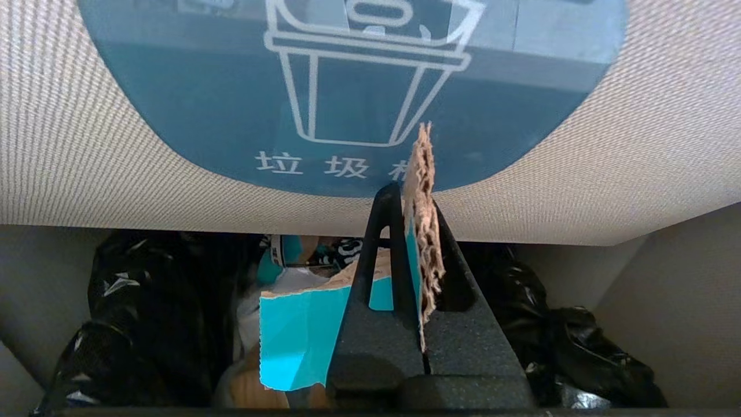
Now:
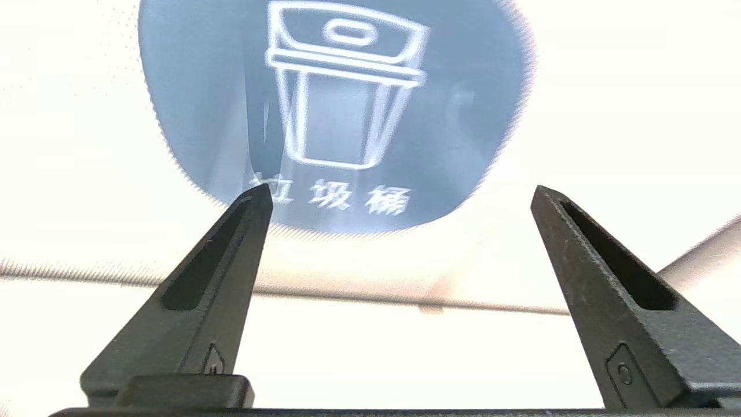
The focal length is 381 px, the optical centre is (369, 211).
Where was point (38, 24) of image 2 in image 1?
out of view
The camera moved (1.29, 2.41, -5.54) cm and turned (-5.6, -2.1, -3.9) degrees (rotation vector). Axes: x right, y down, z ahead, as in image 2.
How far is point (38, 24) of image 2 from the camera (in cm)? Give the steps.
In image 1: out of view, so can't triangulate
Depth ≈ 8.6 cm
